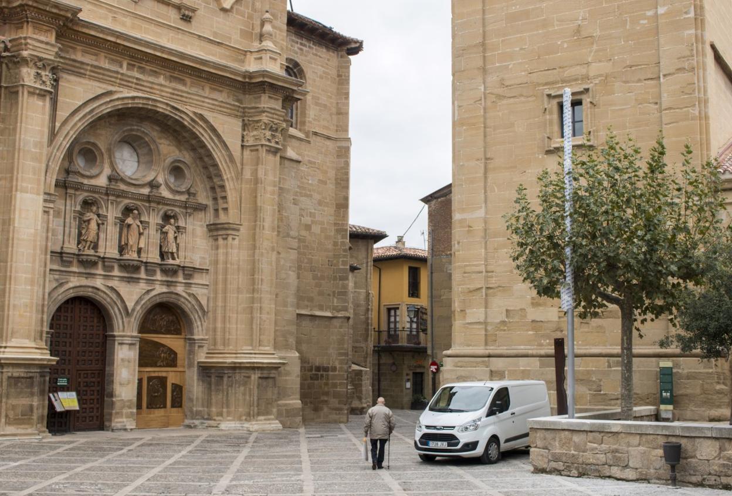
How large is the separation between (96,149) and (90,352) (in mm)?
5600

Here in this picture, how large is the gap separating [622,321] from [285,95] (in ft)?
48.2

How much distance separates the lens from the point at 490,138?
24.3m

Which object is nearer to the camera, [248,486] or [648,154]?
[248,486]

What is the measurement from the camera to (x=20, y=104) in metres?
21.6

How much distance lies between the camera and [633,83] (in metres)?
22.8

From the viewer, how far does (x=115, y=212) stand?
2492 cm

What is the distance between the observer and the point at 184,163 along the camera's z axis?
26.8 m

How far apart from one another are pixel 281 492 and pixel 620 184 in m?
8.77

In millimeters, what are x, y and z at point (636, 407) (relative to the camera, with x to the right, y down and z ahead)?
(6373, 3758, 21016)

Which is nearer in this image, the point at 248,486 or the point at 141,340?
the point at 248,486

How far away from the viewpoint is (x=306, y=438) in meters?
24.3

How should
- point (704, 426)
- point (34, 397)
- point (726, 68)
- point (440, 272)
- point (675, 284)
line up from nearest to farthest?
point (704, 426) → point (675, 284) → point (34, 397) → point (726, 68) → point (440, 272)

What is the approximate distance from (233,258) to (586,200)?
12691 millimetres

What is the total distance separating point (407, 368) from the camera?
2023 inches

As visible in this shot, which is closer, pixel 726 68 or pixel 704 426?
pixel 704 426

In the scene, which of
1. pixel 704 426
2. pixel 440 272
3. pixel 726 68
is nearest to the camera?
pixel 704 426

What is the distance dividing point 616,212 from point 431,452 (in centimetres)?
583

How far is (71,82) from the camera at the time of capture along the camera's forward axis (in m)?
23.4

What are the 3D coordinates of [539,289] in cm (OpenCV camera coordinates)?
(349, 84, 1788)

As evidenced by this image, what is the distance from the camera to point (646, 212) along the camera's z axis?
55.7 feet

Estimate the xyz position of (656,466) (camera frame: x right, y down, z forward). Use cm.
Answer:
(462, 349, 1420)

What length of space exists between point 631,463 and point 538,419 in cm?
186
